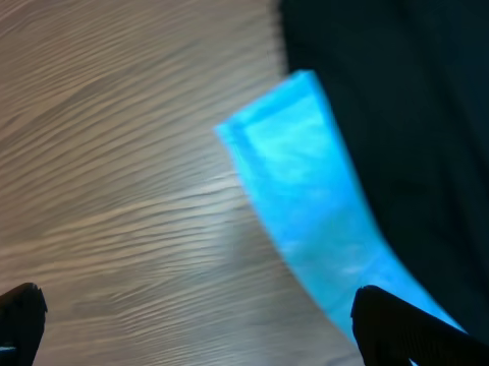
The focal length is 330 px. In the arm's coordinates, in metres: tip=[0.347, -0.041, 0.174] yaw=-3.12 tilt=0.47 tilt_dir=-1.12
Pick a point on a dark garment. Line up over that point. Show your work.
Dark garment: at (417, 61)
Spot straight below the gripper: (244, 223)
Error right in the image ≈ 0.121 m
Error up in the image ≈ 0.119 m
Image right, in the arm's axes = (cos(yaw), sin(yaw)) = (cos(-3.12), sin(-3.12)) = (-1.000, -0.022)
Image up, in the arm's axes = (-sin(yaw), cos(yaw)) = (0.022, -1.000)
Move = error right × image right + error up × image up = 0.121 × (-1.000, -0.022) + 0.119 × (0.022, -1.000) = (-0.118, -0.122) m
Goal = tip + move = (0.347, -0.041) + (-0.118, -0.122) = (0.229, -0.163) m
Length of the move = √((-0.118)² + (-0.122)²) = 0.170 m
Lined up already (within 0.02 m)? 0.170 ≥ 0.02, so no
